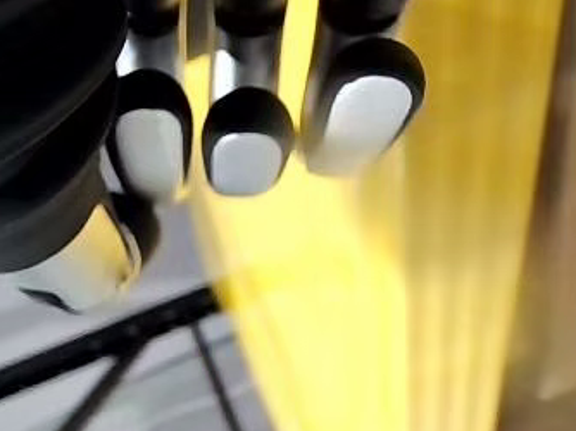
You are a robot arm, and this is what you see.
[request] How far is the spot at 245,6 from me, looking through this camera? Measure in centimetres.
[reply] 10.2
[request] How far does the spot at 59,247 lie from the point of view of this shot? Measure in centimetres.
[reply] 7.7
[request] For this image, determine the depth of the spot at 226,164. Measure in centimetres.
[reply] 11.7
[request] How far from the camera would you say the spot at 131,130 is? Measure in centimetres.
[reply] 10.1
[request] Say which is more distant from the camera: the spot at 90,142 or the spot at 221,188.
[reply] spot at 221,188
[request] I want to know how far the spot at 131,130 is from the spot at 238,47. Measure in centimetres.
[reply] 3.1
